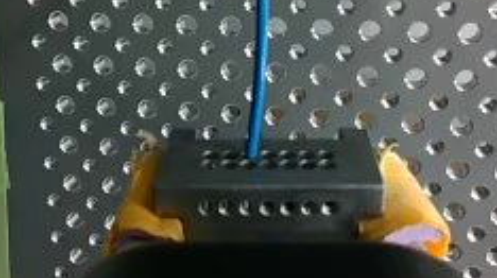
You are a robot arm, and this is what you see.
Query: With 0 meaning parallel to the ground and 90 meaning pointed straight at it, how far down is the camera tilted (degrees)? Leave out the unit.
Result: 67
